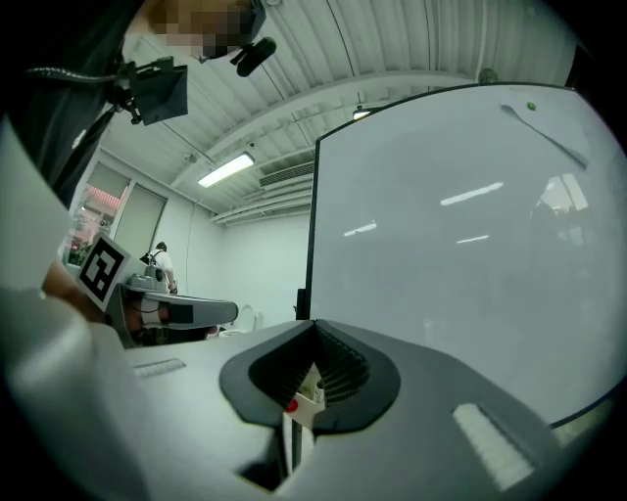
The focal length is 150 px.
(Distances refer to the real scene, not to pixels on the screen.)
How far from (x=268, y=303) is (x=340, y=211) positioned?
8.286ft

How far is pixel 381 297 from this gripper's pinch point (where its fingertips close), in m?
0.214

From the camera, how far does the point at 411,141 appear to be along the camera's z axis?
0.283 m

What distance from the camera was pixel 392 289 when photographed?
0.844 ft

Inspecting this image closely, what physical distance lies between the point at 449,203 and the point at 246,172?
103.40 inches

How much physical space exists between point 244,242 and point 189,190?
5.391 feet

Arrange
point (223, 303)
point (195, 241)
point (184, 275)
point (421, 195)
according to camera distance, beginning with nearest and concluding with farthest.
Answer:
1. point (223, 303)
2. point (421, 195)
3. point (184, 275)
4. point (195, 241)

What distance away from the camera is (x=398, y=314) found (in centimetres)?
23.9

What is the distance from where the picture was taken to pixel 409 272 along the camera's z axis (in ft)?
0.805

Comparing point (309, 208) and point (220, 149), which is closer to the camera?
point (220, 149)

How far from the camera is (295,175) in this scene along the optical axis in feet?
6.342

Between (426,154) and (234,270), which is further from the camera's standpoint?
(234,270)

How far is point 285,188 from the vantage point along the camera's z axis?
2217mm

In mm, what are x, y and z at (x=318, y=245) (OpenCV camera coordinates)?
(10, -7, 389)

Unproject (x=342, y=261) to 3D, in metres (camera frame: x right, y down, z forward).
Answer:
(0.063, 0.032, 0.336)

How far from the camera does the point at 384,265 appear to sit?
27.7cm

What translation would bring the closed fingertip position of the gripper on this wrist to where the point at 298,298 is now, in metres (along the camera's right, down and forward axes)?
(-0.037, 0.081, 0.266)

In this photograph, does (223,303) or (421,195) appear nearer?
(223,303)

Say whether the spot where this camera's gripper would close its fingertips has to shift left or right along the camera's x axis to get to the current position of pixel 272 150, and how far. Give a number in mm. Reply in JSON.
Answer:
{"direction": "left", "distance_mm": 564}

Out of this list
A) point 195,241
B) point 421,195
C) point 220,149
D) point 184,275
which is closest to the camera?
point 421,195

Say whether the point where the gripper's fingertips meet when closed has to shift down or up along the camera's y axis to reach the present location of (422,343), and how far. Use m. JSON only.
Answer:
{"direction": "down", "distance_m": 0.117}

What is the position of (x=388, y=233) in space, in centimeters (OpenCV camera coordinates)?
(15.1, -3.0, 28.5)

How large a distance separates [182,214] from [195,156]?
5.903 ft

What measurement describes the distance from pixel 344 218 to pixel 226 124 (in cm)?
206.7

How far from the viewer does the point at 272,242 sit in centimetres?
274.9

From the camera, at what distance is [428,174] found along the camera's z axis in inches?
9.86

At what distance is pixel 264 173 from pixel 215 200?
157.9 centimetres
